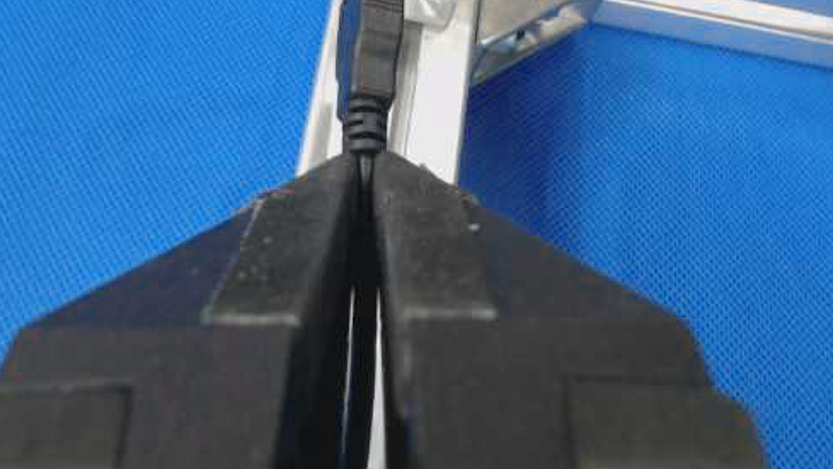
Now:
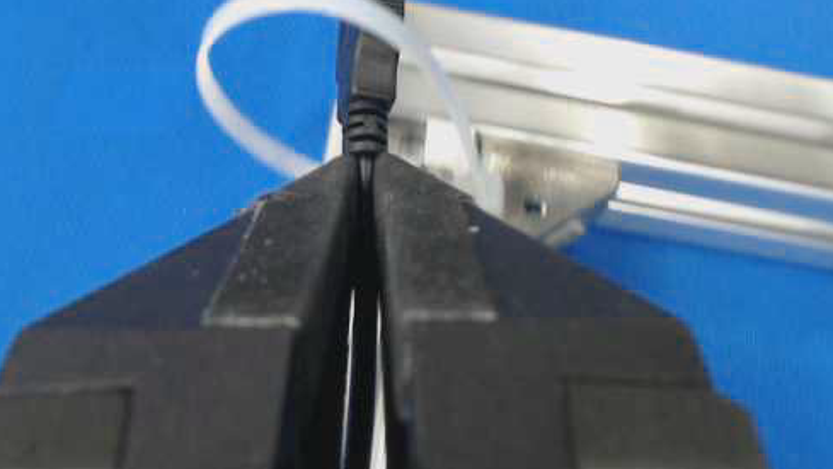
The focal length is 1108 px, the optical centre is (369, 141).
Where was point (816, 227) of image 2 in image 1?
[805, 22]
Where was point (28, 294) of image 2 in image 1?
[67, 71]
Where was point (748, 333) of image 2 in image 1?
[739, 122]
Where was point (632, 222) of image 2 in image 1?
[632, 18]
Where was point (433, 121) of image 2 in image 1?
out of view
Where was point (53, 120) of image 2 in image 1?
out of view
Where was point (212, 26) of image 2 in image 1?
out of view
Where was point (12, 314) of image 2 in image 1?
[54, 88]
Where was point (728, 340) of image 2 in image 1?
[719, 127]
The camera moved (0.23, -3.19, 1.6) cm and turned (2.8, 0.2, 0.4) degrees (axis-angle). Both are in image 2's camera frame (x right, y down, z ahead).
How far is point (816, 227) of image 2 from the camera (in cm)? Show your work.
In image 1: (805, 22)
Lens distortion: small
Corrected for the turn = (805, 22) rotated by (-2.8, -0.2, -0.4) degrees = (798, 74)
Parallax in y = 74 - 227 = -153 px
Pixels from centre = 74 - 141 = -67 px
Depth = (focal length * move down - pixels from centre * move ahead) / parallax = (1108 * (-3.19) - (-67) * 1.6) / (-153) = (-3534.52 - (-107.2)) / (-153) = -3427.32 / (-153) = 22.4 cm
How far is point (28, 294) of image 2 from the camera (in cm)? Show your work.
In image 1: (67, 71)
Lens distortion: small
Corrected for the turn = (67, 71) rotated by (-2.8, -0.2, -0.4) degrees = (63, 127)
Parallax in y = 127 - 294 = -167 px
Pixels from centre = 127 - 141 = -14 px
Depth = (focal length * move down - pixels from centre * move ahead) / parallax = (1108 * (-3.19) - (-14) * 1.6) / (-167) = (-3534.52 - (-22.4)) / (-167) = -3512.12 / (-167) = 21.0 cm
